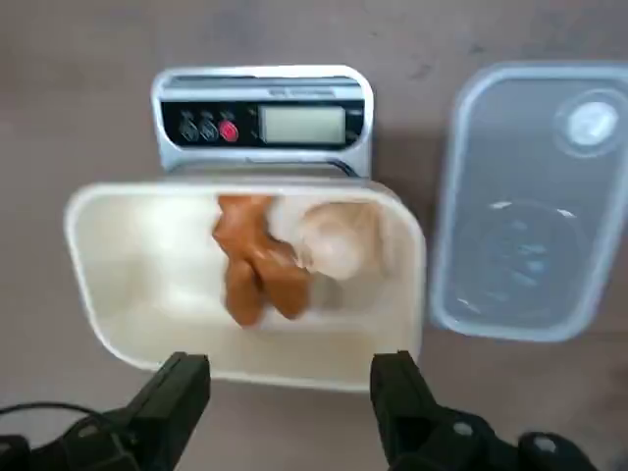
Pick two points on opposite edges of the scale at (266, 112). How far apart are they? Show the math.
True span: about 14.8 cm
Edges: (154, 115), (372, 122)
Span in the image = sqrt((372 - 154)^2 + (122 - 115)^2) = 218 px
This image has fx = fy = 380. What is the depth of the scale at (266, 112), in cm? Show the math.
Depth = focal length * true span / span in the image = 380 * 14.8 / 218 = 25.8 cm
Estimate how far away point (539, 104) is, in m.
0.232
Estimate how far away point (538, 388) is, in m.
0.305
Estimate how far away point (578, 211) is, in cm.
25.0
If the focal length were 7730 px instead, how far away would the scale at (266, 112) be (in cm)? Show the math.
Depth = focal length * true span / span in the image = 7730 * 14.8 / 218 = 524.8 cm
